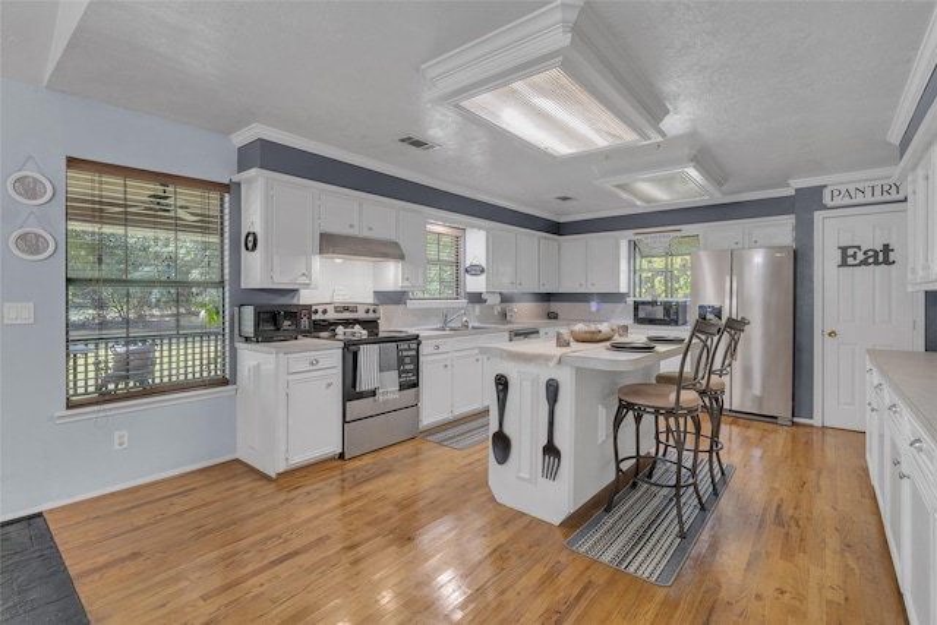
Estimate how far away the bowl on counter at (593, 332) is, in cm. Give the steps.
Edge pixels: (569, 333), (615, 332)
Actual size ≈ 30.0 cm
Size in pixels = √((615 − 569)² + (333 − 332)²) = 46 px
Focal length ≈ 460 px
Distance = focal length × actual size ÷ size in pixels = 460 × 30.0 ÷ 46 = 300.0 cm
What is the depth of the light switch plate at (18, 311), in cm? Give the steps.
Edge pixels: (2, 313), (34, 313)
Actual size ≈ 18.4 cm
Size in pixels = 34 − 2 = 32 px
Distance = focal length × actual size ÷ size in pixels = 460 × 18.4 ÷ 32 = 264.5 cm
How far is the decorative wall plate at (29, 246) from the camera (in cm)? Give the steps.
Edge pixels: (8, 243), (56, 243)
Actual size ≈ 28.4 cm
Size in pixels = 56 − 8 = 48 px
Distance = focal length × actual size ÷ size in pixels = 460 × 28.4 ÷ 48 = 272.2 cm
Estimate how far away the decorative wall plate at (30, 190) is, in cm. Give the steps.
Edge pixels: (6, 188), (54, 188)
Actual size ≈ 28.4 cm
Size in pixels = 54 − 6 = 48 px
Distance = focal length × actual size ÷ size in pixels = 460 × 28.4 ÷ 48 = 272.2 cm
